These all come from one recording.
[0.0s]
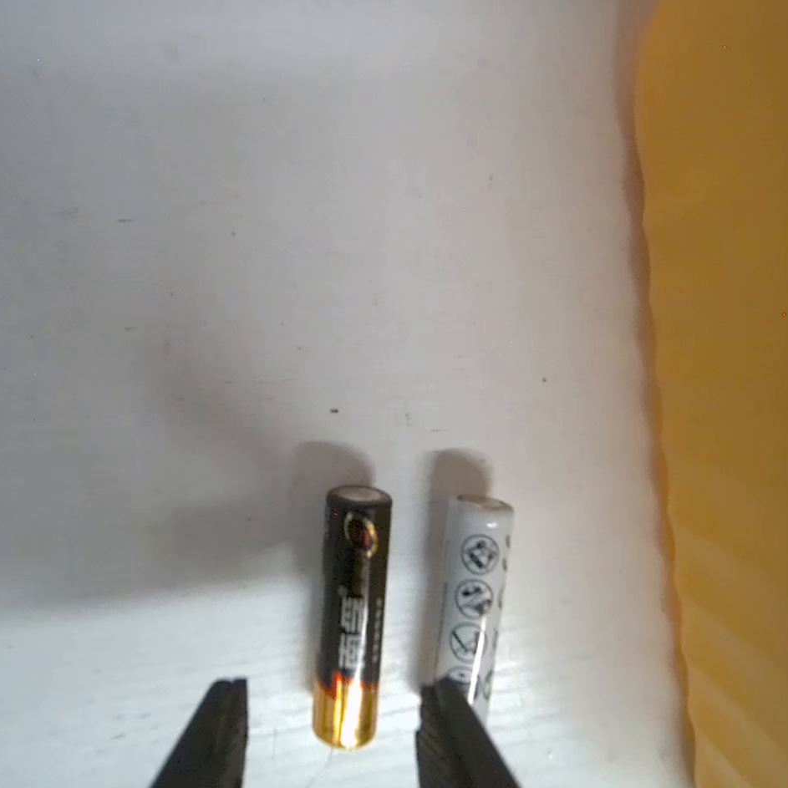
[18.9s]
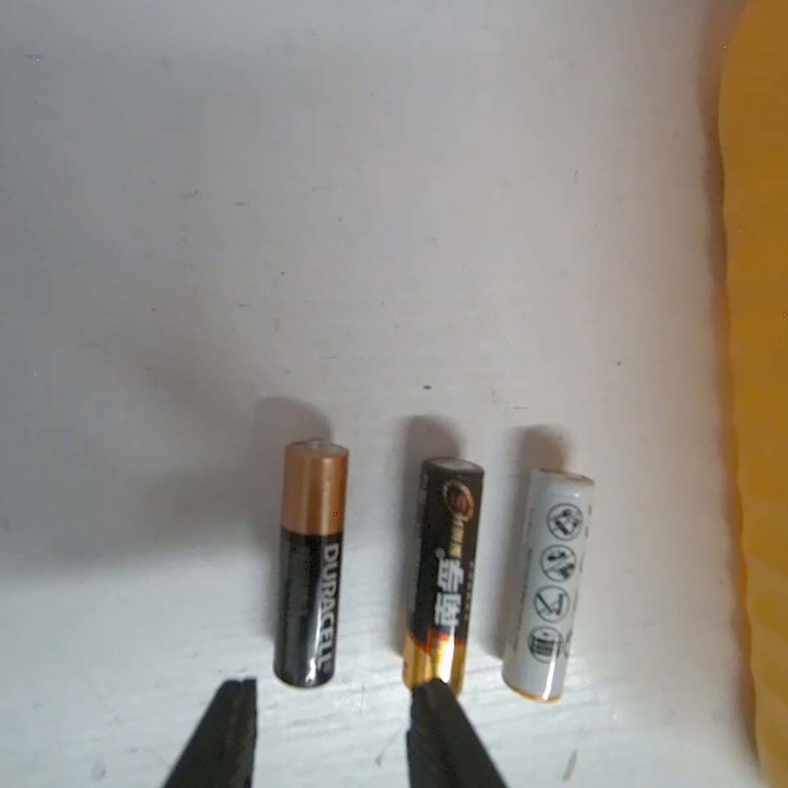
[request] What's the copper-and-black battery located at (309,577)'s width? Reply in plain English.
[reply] 1.3 cm or so.
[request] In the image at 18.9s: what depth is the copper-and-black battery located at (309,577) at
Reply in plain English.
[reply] Depth: 11.9 cm.
